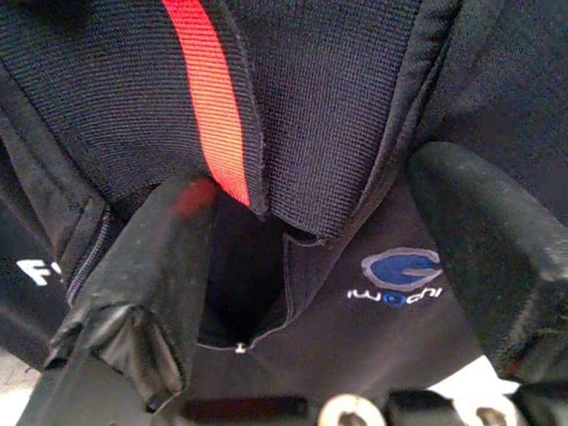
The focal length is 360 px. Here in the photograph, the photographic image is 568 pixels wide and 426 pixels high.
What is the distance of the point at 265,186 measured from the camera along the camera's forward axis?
0.096 meters

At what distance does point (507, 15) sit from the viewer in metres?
0.084

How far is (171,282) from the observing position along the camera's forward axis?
62 millimetres

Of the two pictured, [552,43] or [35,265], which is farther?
[35,265]

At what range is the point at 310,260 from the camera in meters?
0.139

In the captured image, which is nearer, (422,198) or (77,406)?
(77,406)

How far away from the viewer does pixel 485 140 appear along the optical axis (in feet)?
0.340

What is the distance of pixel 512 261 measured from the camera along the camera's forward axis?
6.1cm

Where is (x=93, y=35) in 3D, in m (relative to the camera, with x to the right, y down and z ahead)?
(-0.045, -0.041, 0.086)

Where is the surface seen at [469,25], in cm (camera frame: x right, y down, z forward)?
(4.2, -4.0, 8.0)

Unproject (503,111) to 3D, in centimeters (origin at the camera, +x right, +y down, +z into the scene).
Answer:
(6.2, -2.6, 9.9)

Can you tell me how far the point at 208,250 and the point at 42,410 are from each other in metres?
0.039

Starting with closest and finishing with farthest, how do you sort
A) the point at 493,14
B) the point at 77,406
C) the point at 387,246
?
the point at 77,406
the point at 493,14
the point at 387,246

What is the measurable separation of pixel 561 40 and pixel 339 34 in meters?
0.055

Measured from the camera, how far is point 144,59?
88mm

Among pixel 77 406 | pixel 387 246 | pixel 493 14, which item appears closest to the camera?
pixel 77 406

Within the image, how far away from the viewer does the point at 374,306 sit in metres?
0.192

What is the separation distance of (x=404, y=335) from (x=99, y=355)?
0.191 m

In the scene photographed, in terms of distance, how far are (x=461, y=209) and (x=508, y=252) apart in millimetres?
15

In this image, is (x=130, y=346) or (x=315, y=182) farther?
(x=315, y=182)

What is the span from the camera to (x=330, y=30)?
3.21 inches

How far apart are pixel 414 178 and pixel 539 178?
0.049 meters

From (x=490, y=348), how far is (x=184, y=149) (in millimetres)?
86
